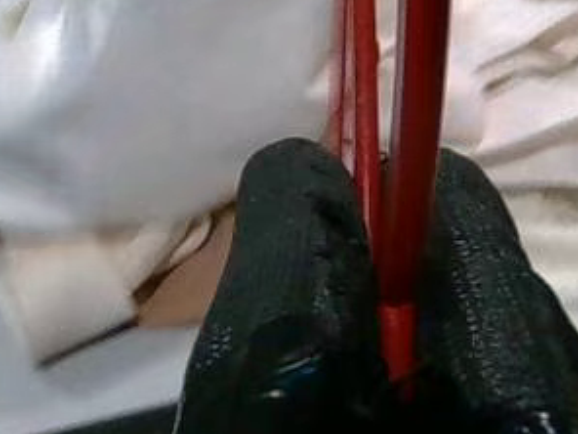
### How much distance separates the camera from pixel column 547, row 53 (cm)?
30.8 cm

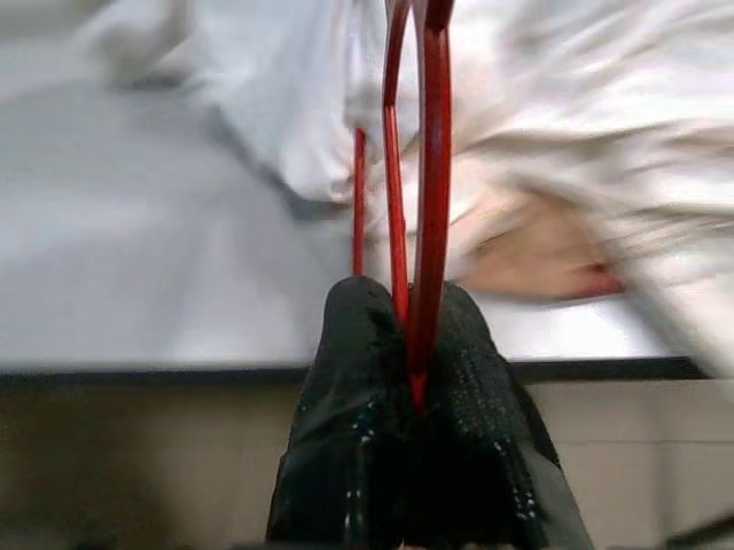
### How much distance separates the camera from pixel column 603, row 128 (cm)?
20.3 cm

